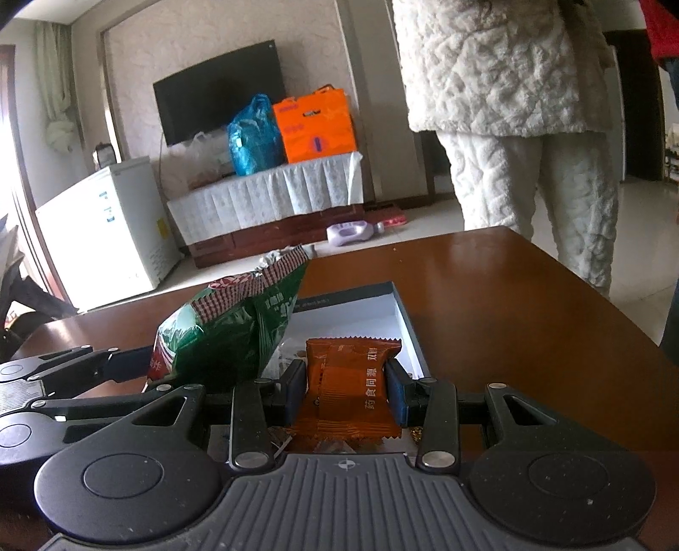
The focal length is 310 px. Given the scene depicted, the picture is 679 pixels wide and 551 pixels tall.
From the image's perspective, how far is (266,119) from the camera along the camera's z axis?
1616 mm

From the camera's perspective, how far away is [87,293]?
1680mm

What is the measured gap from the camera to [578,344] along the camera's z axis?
240 mm

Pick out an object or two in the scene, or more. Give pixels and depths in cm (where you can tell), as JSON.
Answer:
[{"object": "green bag", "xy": [229, 335], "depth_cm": 13.5}, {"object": "white chest freezer", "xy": [106, 229], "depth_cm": 150.0}, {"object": "box", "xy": [408, 326]}, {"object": "small orange snack packet", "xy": [348, 382], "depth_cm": 11.9}]

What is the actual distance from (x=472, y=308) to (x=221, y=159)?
2051 mm

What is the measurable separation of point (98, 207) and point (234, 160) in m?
0.924

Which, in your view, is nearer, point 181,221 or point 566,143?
point 566,143

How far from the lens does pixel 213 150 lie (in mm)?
1841

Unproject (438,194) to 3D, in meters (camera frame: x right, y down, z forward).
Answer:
(0.722, -0.720, 2.347)

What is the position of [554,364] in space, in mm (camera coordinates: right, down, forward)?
(185, 70, 230)

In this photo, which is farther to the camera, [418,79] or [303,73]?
[303,73]

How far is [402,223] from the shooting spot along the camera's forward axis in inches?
76.44

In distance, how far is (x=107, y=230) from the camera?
1.505m

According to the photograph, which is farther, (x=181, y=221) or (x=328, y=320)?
(x=181, y=221)

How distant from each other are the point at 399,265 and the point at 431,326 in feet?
0.484

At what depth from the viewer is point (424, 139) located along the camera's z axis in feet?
6.651

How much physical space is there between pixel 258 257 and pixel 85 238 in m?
1.222

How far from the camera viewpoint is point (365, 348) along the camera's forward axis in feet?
0.428
